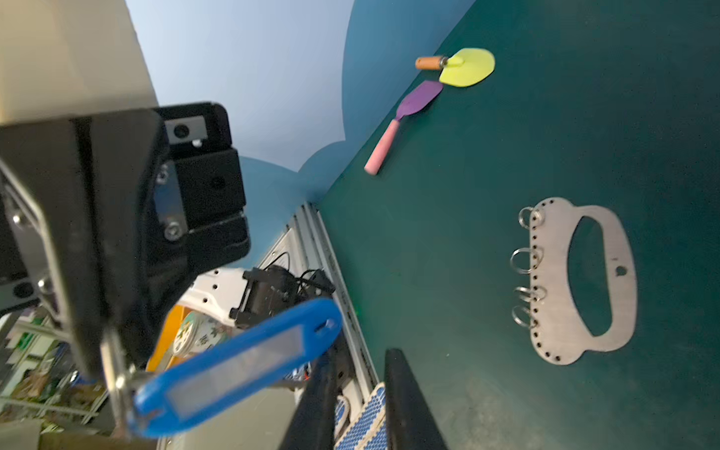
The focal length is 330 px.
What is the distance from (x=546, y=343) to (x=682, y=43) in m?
0.311

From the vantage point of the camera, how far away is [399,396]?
81 millimetres

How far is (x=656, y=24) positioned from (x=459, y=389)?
0.422m

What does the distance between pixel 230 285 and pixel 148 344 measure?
1.262 ft

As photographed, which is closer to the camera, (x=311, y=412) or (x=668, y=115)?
(x=311, y=412)

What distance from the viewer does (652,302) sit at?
0.274 metres

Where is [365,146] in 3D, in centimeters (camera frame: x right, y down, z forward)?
(1.2, -16.2, 70.7)

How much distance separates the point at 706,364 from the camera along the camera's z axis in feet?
0.800

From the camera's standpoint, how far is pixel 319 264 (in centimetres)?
63.7

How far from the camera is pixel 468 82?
1.732ft

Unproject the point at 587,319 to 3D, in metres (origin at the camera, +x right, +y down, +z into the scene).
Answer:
(0.195, 0.073, 0.302)

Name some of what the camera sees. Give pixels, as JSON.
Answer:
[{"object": "blue-and-white tag", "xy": [238, 362]}, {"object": "grey keyring", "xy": [550, 273]}]

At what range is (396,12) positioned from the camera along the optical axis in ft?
2.030

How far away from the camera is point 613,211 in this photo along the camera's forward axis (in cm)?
31.4

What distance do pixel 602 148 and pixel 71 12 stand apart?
0.419 m

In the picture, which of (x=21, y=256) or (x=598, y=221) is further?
(x=598, y=221)

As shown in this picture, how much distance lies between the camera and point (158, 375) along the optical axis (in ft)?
0.244

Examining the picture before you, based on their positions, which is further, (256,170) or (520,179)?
(256,170)
